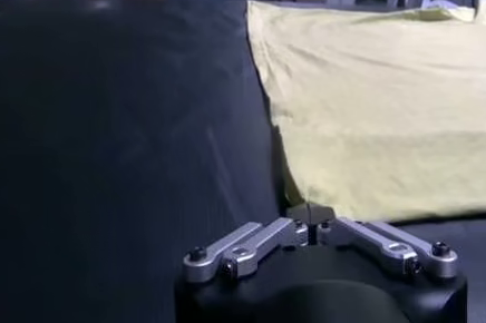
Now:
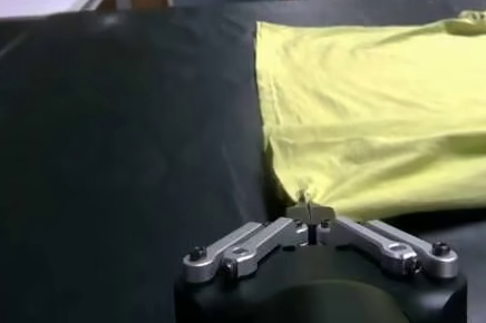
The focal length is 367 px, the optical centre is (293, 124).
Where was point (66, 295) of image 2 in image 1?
[24, 268]
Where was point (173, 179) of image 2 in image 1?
[155, 158]
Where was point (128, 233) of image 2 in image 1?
[101, 208]
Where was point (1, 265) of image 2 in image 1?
out of view
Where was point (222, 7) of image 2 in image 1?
[218, 1]
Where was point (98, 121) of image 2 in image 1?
[79, 97]
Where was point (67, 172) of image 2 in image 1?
[40, 143]
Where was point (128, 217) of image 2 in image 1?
[103, 192]
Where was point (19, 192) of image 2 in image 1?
out of view
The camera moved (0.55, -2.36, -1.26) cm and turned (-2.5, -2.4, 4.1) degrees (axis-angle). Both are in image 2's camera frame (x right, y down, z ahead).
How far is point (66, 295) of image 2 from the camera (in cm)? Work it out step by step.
Match in image 1: (24, 268)
Lens distortion: small
Without the rotation = (24, 268) rotated by (2.5, 2.4, -4.1) degrees = (61, 263)
Shift in y = 263 − 295 = -32 px
Pixels from centre = 263 − 124 = 139 px
Depth = (focal length × move down − pixels from centre × move ahead) ÷ shift = (367 × (-2.36) − 139 × (-1.26)) ÷ (-32) = (-866.12 − (-175.14)) ÷ (-32) = -690.98 ÷ (-32) = 21.6 cm
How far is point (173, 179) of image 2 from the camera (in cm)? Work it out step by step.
Match in image 1: (155, 158)
Lens distortion: small
Without the rotation = (155, 158) rotated by (2.5, 2.4, -4.1) degrees = (175, 151)
Shift in y = 151 − 179 = -28 px
Pixels from centre = 151 − 124 = 27 px
Depth = (focal length × move down − pixels from centre × move ahead) ÷ shift = (367 × (-2.36) − 27 × (-1.26)) ÷ (-28) = (-866.12 − (-34.02)) ÷ (-28) = -832.1 ÷ (-28) = 29.7 cm
